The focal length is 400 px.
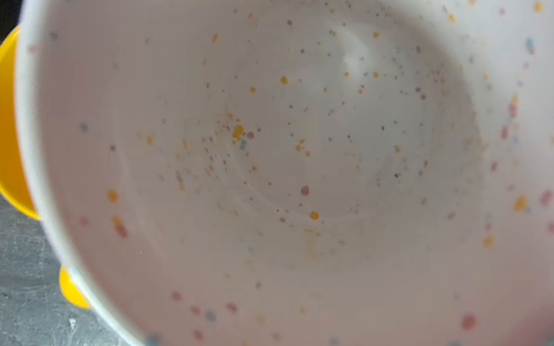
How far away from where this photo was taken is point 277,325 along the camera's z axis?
0.235ft

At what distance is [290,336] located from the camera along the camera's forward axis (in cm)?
6.9

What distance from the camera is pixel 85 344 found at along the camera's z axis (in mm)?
274

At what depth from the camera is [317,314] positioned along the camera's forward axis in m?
0.075

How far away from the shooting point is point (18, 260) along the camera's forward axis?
0.933 ft

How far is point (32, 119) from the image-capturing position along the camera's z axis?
0.196 ft

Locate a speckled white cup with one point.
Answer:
(328, 78)
